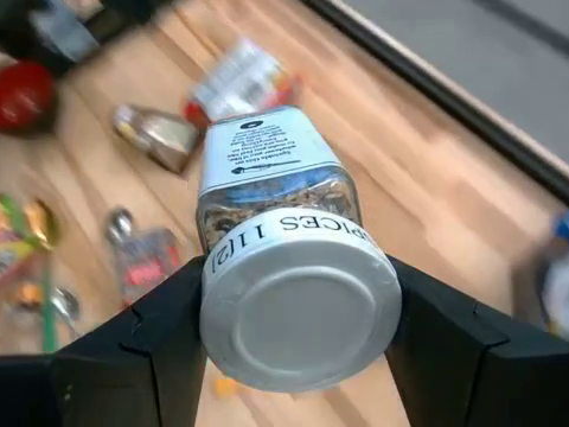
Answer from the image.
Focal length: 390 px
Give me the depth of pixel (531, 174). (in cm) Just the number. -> 45.1
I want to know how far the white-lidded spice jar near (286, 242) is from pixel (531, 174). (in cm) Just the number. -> 46.9
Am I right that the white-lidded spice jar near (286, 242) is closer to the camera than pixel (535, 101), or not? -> yep
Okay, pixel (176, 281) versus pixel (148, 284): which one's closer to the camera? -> pixel (176, 281)
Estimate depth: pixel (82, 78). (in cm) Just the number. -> 58.4
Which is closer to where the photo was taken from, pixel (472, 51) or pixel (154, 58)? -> pixel (154, 58)
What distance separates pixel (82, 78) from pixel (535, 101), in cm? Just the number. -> 152.2
